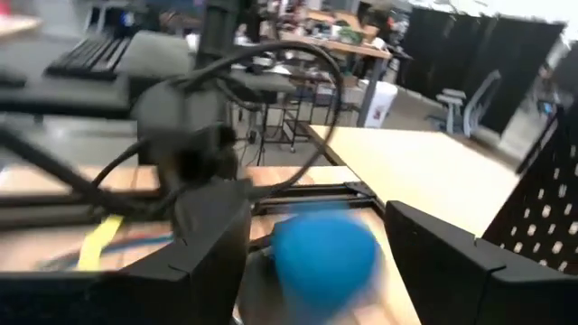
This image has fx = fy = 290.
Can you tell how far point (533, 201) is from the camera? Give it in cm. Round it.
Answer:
Its depth is about 31 centimetres.
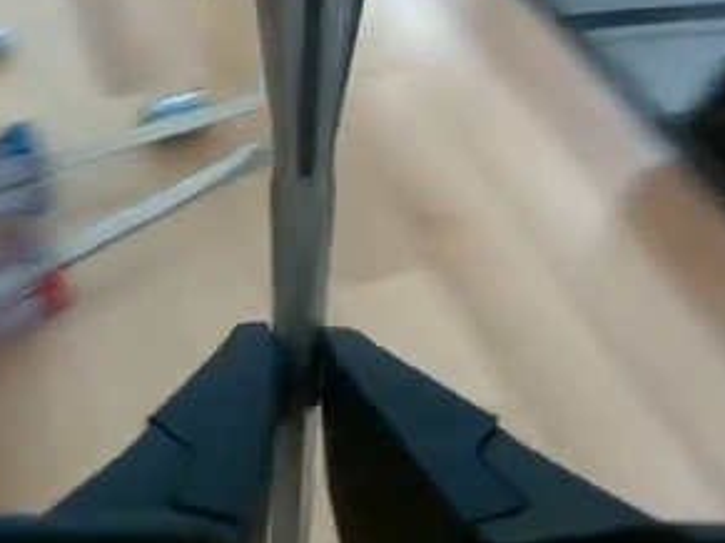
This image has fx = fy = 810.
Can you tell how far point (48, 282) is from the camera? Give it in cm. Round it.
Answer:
Its depth is about 21 centimetres.
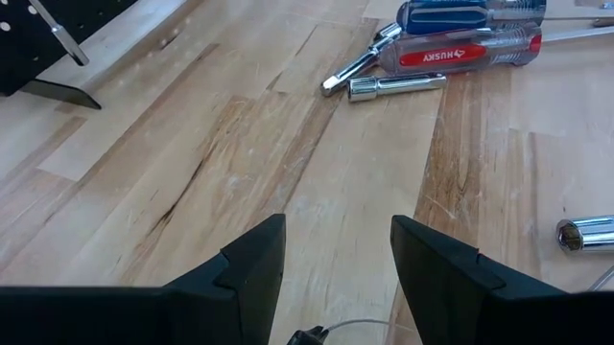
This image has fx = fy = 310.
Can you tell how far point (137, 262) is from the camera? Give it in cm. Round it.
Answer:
Its depth is about 17 centimetres.
